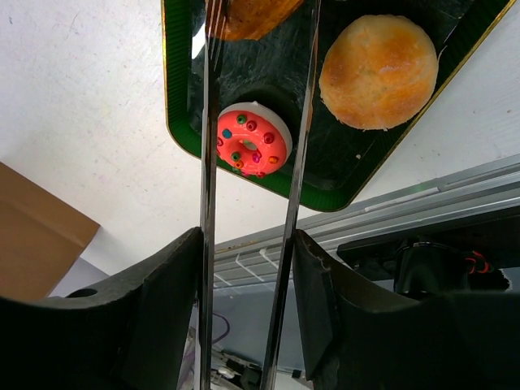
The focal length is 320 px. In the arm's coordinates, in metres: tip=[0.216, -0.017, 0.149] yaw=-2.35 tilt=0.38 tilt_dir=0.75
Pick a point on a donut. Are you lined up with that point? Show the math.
Donut: pixel (253, 141)
Going straight down, the gripper lands at: (321, 89)
Gap right in the picture ≈ -0.042 m
Gap up in the picture ≈ -0.040 m
Picture right, in the arm's axes = (cos(yaw), sin(yaw)) = (cos(-2.35), sin(-2.35)) = (-0.703, -0.711)
Picture up, in the arm's axes = (-sin(yaw), cos(yaw)) = (0.711, -0.703)
Move = gap right · picture right + gap up · picture up = -0.042 · (-0.703, -0.711) + (-0.040) · (0.711, -0.703) = (0.001, 0.058) m
Target = tip + move = (0.216, -0.017) + (0.001, 0.058) = (0.217, 0.041) m
Length of the move = √(0.001² + 0.058²) = 0.058 m
Lined up (within 0.02 m)? 0.058 ≥ 0.02, so no
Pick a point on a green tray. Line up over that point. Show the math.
Green tray: pixel (183, 15)
Going straight down, the gripper lands at: (321, 89)
Gap right in the picture ≈ -0.104 m
Gap up in the picture ≈ 0.039 m
Picture right, in the arm's axes = (cos(yaw), sin(yaw)) = (cos(-2.35), sin(-2.35)) = (-0.703, -0.711)
Picture up, in the arm's axes = (-sin(yaw), cos(yaw)) = (0.711, -0.703)
Move = gap right · picture right + gap up · picture up = -0.104 · (-0.703, -0.711) + 0.039 · (0.711, -0.703) = (0.101, 0.047) m
Target = tip + move = (0.216, -0.017) + (0.101, 0.047) = (0.317, 0.030) m
Length of the move = √(0.101² + 0.047²) = 0.111 m
Lined up before moving (within 0.02 m)? 0.111 ≥ 0.02, so no
